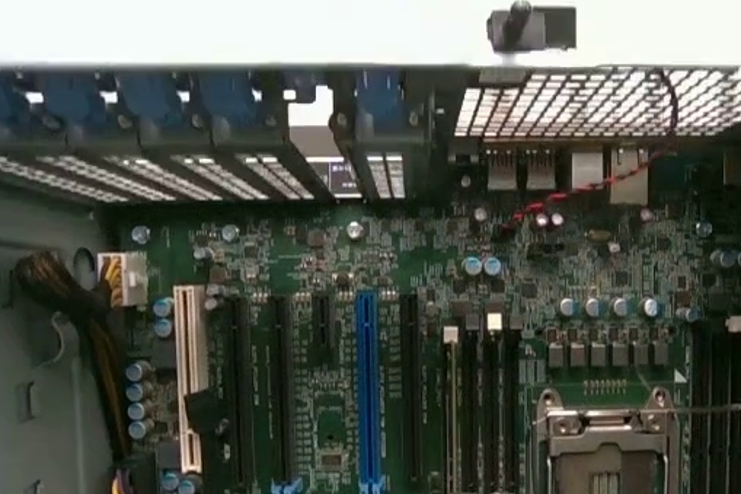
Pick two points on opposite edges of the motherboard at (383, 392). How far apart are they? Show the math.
Physical size ≈ 27.6 cm
Opposite edges: (130, 419), (693, 361)
Size in the image = √((693 - 130)² + (419 - 361)²) = 566 px
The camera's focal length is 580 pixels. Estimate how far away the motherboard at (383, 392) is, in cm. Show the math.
Depth = focal length · physical size / size in the image = 580 · 27.6 / 566 = 28.3 cm
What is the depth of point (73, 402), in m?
0.246
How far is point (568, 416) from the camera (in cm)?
28.2
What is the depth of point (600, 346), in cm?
27.7
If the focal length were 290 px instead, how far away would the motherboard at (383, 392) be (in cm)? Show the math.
Depth = focal length · physical size / size in the image = 290 · 27.6 / 566 = 14.1 cm
